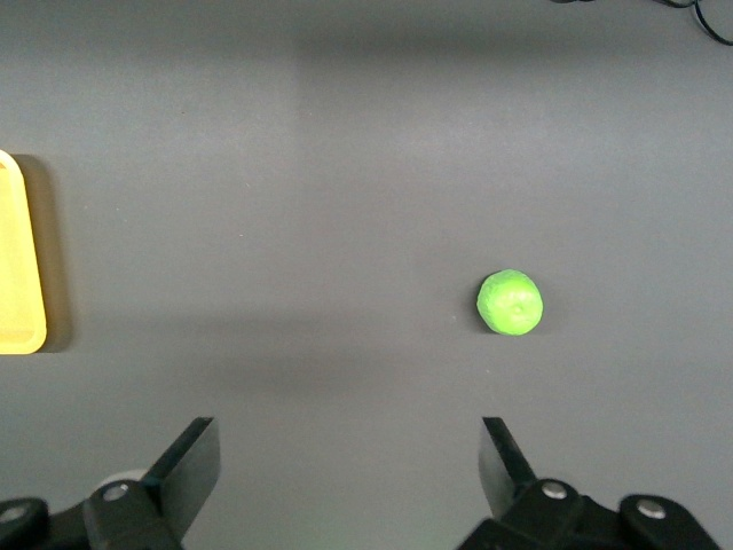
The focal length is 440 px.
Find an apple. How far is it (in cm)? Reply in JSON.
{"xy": [510, 303], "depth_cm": 49.9}
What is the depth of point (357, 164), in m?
0.542
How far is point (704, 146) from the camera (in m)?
0.520
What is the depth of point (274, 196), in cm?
55.4
